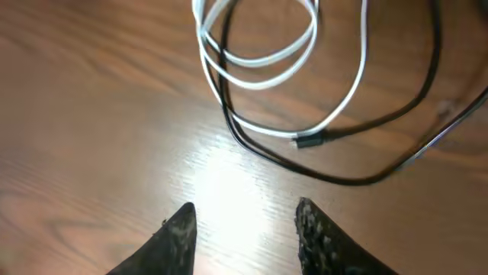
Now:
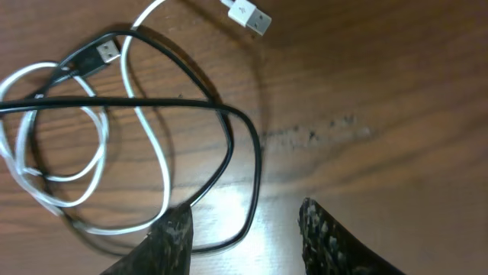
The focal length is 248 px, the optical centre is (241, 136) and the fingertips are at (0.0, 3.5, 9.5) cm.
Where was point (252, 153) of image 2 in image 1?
[435, 112]
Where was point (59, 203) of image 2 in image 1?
[225, 75]
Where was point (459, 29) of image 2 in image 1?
out of view
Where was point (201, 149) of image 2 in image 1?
[387, 88]
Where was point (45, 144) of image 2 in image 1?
[237, 20]
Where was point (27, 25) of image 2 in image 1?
out of view
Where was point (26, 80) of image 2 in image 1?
out of view
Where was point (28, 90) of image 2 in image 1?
out of view
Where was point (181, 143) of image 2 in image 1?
[372, 75]
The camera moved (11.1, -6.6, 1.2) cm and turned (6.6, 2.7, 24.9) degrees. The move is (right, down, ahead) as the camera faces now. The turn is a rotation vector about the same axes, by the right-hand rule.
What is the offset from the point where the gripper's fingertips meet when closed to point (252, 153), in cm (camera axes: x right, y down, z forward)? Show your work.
Same point in image 1: (435, 112)
Lens distortion: small
Without the rotation = (435, 112) rotated by (-6.6, -2.7, -24.9) degrees = (393, 67)
Shift in x = 393 - 252 = 141 px
Pixels from centre = 393 - 241 = 152 px
Depth = (focal length * move right - pixels from centre * move ahead) / shift = (248 * 11.1 - 152 * 1.2) / 141 = (2752.8 - 182.4) / 141 = 2570.4 / 141 = 18.2 cm
Right of the camera = (x - centre x) * depth / focal length = (252 - 241) * 18.2 / 248 = 0.8 cm
Down from the camera = (y - centre y) * depth / focal length = (153 - 136) * 18.2 / 248 = 1.2 cm
Offset = (right, down, depth) - fingertips = (0.8, 1.2, 18.2) - (0.0, 3.5, 9.5) = (0.8, -2.3, 8.7) cm
Between the fingers? no
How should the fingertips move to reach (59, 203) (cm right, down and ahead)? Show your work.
Same point in image 1: (225, 75)
Lens distortion: small
Without the rotation = (225, 75) rotated by (-6.6, -2.7, -24.9) degrees = (196, 118)
Shift in x = 196 - 59 = 137 px
Pixels from centre = 196 - 241 = -45 px
Depth = (focal length * move right - pixels from centre * move ahead) / shift = (248 * 11.1 - (-45) * 1.2) / 137 = (2752.8 - (-54)) / 137 = 2806.8 / 137 = 20.5 cm
Right of the camera ≈ -15.2 cm
Down from the camera ≈ 5.6 cm
Offset = (right, down, depth) - fingertips = (-15.2, 5.6, 20.5) - (0.0, 3.5, 9.5) = (-15.2, 2.1, 11.0) cm
Between the fingers? no
